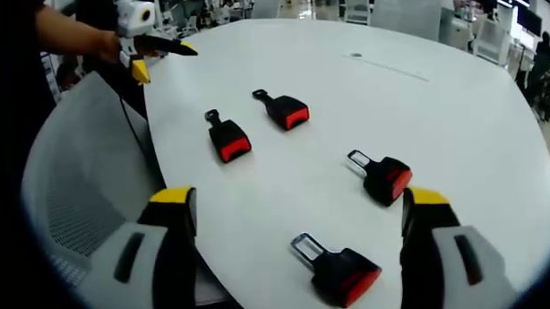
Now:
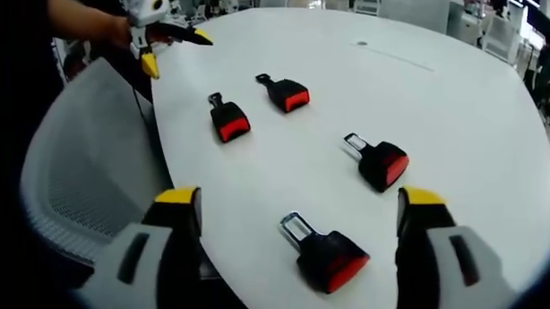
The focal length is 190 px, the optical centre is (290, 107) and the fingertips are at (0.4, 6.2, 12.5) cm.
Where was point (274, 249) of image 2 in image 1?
[287, 270]
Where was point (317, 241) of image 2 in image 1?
[330, 259]
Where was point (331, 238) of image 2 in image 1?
[344, 255]
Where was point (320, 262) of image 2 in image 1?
[334, 280]
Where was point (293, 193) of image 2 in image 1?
[300, 212]
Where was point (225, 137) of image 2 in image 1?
[226, 157]
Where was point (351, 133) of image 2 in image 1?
[354, 150]
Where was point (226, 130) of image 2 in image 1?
[227, 150]
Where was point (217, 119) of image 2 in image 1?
[216, 138]
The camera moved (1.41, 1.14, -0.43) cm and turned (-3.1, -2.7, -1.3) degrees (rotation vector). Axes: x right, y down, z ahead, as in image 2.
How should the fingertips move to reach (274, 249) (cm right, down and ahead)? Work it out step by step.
Match in image 1: (287, 270)
Lens distortion: noticeable, but triangulation still works here
Without the rotation = (287, 270) rotated by (3.1, 2.7, 1.3) degrees = (292, 253)
Disparity in x = 292 - 274 = 18 px
Pixels from centre = 292 - 290 = 2 px
Depth = (focal length * move right - pixels from centre * move ahead) / disparity = (190 * 1.41 - 2 * (-0.43)) / 18 = (267.9 - (-0.86)) / 18 = 268.76 / 18 = 14.9 cm
Right of the camera ~ -1.6 cm
Down from the camera ~ 14.1 cm
Offset = (right, down, depth) - fingertips = (-1.6, 14.1, 14.9) - (0.4, 6.2, 12.5) = (-2.0, 7.9, 2.4) cm
Between the fingers? no
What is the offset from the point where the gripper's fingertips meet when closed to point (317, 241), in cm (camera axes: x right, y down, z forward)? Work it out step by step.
Match in image 1: (330, 259)
Lens distortion: too large to triangulate
Estimated depth ~ 13.3 cm
Right of the camera ~ 2.3 cm
Down from the camera ~ 11.6 cm
Offset = (right, down, depth) - fingertips = (2.3, 11.6, 13.3) - (0.4, 6.2, 12.5) = (1.9, 5.4, 0.8) cm
Between the fingers? no
